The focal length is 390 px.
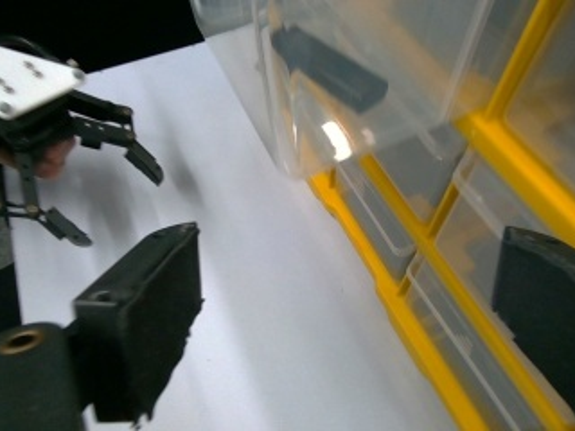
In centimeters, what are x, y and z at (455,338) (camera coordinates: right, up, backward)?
(10.0, -7.3, -22.7)

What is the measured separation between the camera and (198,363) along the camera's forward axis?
12.59 inches

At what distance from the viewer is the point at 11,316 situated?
0.405 m

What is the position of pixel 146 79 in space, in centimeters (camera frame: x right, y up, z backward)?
(-18.1, 17.5, -51.3)

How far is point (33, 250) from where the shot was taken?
382mm

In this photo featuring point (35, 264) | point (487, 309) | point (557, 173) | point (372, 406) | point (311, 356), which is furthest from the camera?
point (35, 264)

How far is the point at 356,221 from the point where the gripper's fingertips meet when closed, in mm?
247

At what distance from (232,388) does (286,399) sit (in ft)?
0.142

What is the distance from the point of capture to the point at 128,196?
1.359 feet

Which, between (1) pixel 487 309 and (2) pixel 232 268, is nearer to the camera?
(1) pixel 487 309

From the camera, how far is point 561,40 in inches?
4.93

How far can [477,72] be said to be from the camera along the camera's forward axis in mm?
141

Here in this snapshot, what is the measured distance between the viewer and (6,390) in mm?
52

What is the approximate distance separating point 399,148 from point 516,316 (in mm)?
161

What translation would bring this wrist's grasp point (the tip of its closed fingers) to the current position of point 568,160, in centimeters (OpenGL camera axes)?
(8.7, 2.6, -2.3)

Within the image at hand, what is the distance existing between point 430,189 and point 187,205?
0.863ft

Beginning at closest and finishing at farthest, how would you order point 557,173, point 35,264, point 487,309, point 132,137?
point 557,173 < point 487,309 < point 132,137 < point 35,264

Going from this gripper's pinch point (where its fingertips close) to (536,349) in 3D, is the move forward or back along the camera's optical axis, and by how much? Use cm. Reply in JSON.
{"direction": "back", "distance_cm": 3.2}

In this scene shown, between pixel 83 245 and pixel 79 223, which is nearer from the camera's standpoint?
pixel 83 245

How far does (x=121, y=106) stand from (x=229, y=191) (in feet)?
0.416

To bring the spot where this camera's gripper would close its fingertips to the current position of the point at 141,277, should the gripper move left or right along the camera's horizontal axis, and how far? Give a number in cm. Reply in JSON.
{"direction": "left", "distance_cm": 4.1}

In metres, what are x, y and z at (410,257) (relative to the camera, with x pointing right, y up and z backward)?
(0.088, -0.030, -0.275)

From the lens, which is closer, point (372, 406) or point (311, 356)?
point (372, 406)

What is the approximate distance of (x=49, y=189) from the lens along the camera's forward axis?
0.421 meters

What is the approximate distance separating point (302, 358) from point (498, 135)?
23.3 cm

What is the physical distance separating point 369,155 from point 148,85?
35.5 cm

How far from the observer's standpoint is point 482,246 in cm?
18.9
